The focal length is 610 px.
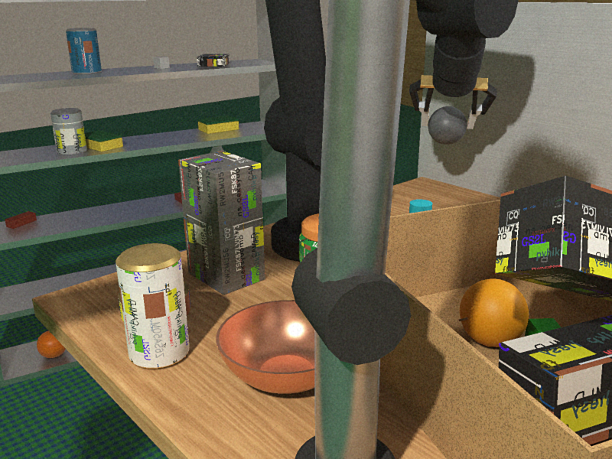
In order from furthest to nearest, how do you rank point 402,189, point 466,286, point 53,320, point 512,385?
point 402,189
point 466,286
point 53,320
point 512,385

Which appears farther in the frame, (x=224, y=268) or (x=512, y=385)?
(x=224, y=268)

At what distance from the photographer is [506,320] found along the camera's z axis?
2.090ft

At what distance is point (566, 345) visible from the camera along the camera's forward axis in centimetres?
53.8

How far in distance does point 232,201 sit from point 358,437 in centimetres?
40.3

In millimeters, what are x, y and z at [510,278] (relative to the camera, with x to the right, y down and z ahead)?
(282, 68, 835)

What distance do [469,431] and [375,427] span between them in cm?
8.7

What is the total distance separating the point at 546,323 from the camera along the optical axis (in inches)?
26.20

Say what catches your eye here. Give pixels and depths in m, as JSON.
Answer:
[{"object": "bowl", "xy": [270, 346], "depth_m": 0.672}, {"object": "can", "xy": [153, 305], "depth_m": 0.616}, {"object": "box", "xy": [222, 219], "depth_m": 0.768}, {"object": "ball", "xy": [447, 125], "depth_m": 1.034}]

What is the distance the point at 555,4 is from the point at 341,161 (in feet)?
2.666

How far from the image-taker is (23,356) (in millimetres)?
1736

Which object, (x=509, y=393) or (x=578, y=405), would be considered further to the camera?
(x=578, y=405)

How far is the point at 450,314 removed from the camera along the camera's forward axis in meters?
0.745

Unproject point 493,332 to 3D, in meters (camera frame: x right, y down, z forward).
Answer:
(0.198, 0.109, 0.643)

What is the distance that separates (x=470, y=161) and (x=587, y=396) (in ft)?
2.463

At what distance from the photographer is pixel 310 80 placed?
817 mm

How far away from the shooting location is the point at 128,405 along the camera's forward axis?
2.007 ft

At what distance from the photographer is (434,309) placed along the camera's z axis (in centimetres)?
75.8
